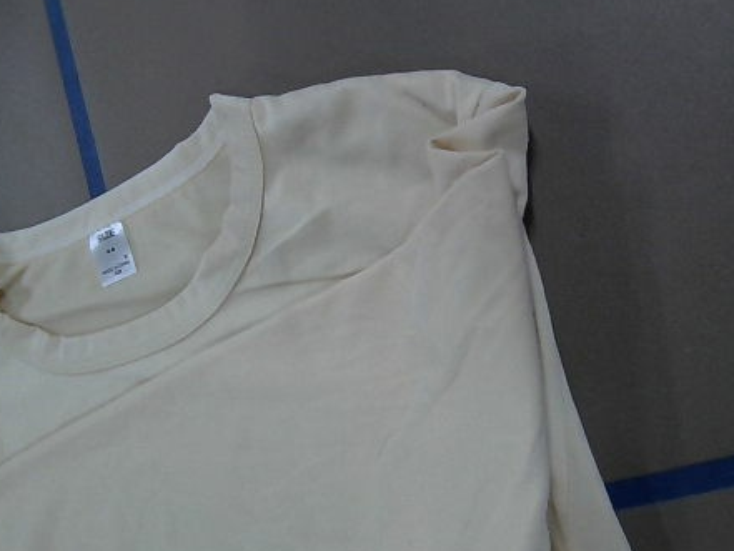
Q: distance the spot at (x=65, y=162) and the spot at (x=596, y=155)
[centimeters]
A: 25.4cm.
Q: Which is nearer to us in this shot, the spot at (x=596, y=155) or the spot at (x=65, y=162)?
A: The spot at (x=596, y=155).
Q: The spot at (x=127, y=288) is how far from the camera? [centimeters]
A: 35.9cm.
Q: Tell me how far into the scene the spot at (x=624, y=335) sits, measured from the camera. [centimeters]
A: 26.2cm.
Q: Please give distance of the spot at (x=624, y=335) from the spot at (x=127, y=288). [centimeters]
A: 22.1cm.
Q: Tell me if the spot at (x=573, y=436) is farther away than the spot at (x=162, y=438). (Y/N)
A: N.
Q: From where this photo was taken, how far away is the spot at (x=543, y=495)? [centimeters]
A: 24.9cm.
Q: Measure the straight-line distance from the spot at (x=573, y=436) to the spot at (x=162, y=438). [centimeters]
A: 18.5cm.
